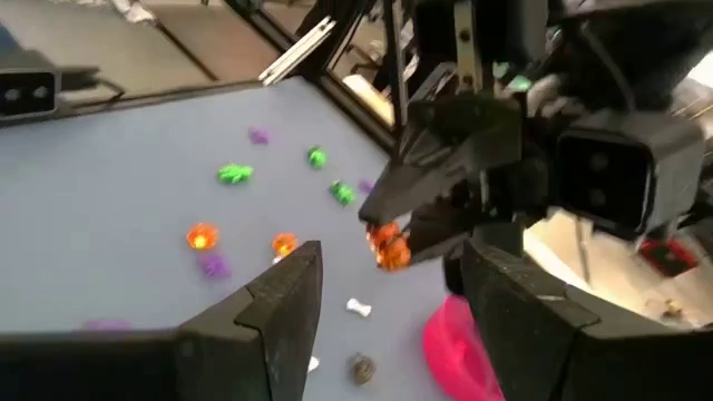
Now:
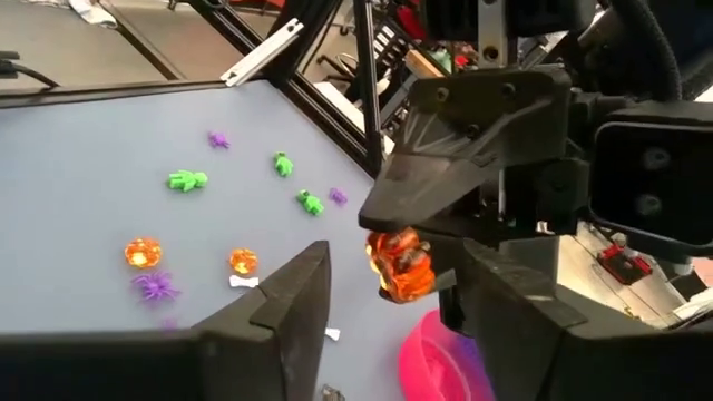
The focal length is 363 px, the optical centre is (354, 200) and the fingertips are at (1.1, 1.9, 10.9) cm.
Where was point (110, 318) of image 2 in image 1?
[179, 291]
